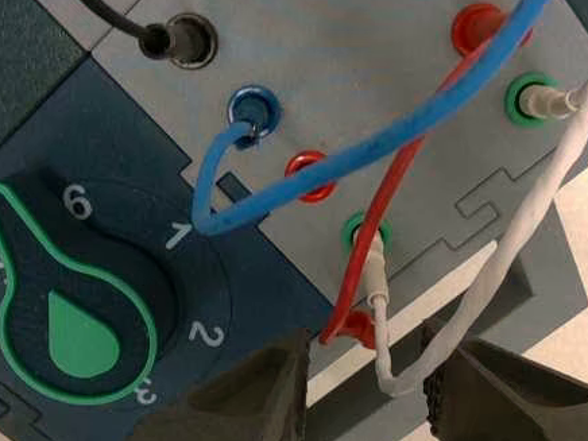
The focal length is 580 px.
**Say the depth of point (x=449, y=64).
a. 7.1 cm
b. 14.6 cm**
b

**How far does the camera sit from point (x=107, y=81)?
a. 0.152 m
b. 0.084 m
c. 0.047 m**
a

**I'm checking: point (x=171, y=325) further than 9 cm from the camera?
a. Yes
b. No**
a

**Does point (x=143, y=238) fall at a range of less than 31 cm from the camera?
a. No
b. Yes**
b

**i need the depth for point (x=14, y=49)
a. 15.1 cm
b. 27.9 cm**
a

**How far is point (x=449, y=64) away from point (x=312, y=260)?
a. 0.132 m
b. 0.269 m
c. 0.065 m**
c

